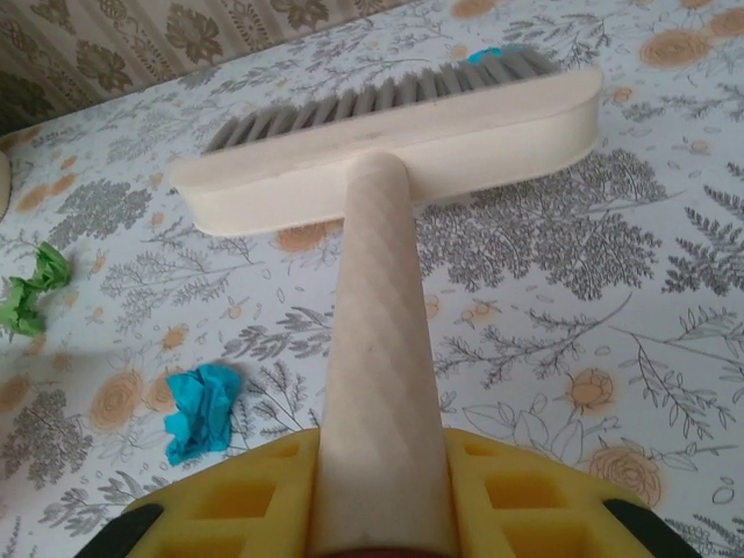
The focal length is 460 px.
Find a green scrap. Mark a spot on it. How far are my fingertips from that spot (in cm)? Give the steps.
Where the fingertips would meet: pixel (381, 451), depth ≈ 9.3 cm
Green scrap: pixel (52, 273), depth ≈ 37.0 cm
Forward = object depth − fingertip depth = 37.0 − 9.3 = 27.7 cm
Right of the fingertips ≈ -26.7 cm
Down from the fingertips ≈ -4.0 cm
Straight-line distance = √(forward² + right² + down²) = √(27.7² + (-26.7)² + (-4.0)²) = 38.7 cm
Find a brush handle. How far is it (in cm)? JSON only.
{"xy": [380, 477], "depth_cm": 6.9}
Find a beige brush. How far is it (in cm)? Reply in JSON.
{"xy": [352, 156], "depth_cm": 14.6}
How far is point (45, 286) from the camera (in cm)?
36.8
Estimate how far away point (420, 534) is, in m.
0.06
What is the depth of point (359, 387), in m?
0.08
